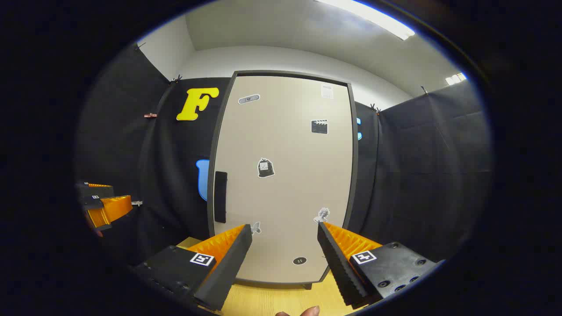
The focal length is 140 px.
what depth is the black vertical handle seen at column 220, row 196 at
Reply in plain English.
Answer:
As far as I can tell, the black vertical handle seen at column 220, row 196 is 331 mm from the camera.
farther from camera: pixel column 388, row 141 or pixel column 301, row 68? Reply in plain English.
Answer:
Between pixel column 301, row 68 and pixel column 388, row 141, the one that lies farther from the camera is pixel column 301, row 68.
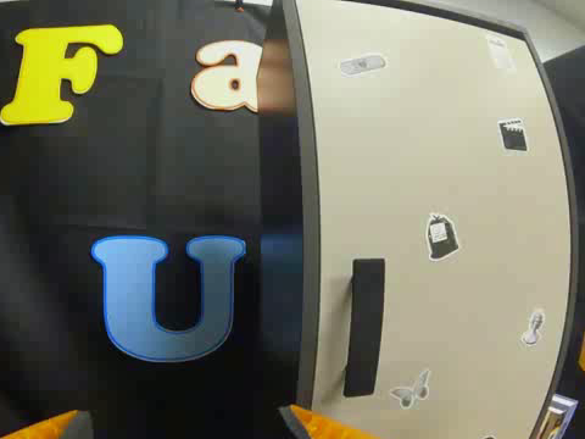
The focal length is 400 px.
what depth is the cabinet door seen at column 441, row 188 at
Reply in plain English.
Answer:
As far as I can tell, the cabinet door seen at column 441, row 188 is 389 mm from the camera.
farther from camera: pixel column 361, row 26 or pixel column 6, row 156? Reply in plain English.
Answer:
Between pixel column 6, row 156 and pixel column 361, row 26, the one that lies farther from the camera is pixel column 6, row 156.
